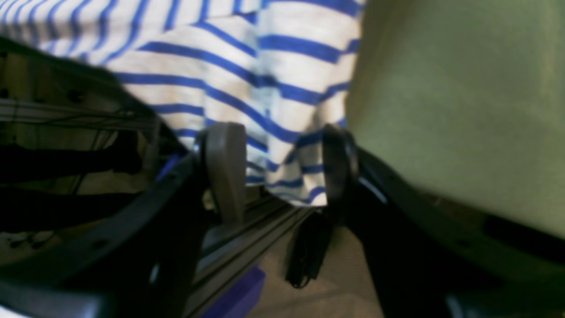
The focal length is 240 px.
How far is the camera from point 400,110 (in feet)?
0.378

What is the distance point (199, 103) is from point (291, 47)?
65mm

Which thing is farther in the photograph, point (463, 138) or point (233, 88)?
point (233, 88)

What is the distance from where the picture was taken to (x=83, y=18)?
0.165 meters

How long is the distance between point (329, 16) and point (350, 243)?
2.729 feet

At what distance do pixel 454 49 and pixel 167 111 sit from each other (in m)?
0.156

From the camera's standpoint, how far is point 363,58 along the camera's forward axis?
0.395 ft

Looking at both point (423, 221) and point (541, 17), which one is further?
point (541, 17)

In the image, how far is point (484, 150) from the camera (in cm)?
10.4

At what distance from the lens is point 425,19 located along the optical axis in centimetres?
11.0

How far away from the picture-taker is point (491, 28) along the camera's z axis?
102 millimetres

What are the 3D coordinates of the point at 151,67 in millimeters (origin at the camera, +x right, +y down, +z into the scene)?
(-81, -57, 149)

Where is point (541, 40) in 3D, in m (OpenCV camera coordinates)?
(0.105, -0.048, 0.096)

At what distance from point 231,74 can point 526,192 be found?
0.148 metres

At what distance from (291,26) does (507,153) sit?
0.112 m

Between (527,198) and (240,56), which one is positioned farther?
(240,56)

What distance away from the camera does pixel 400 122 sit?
0.116 m

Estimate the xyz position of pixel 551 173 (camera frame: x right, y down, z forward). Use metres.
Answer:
(0.108, 0.006, 0.095)

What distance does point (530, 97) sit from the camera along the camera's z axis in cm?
9.7

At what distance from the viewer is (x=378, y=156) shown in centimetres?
12.1
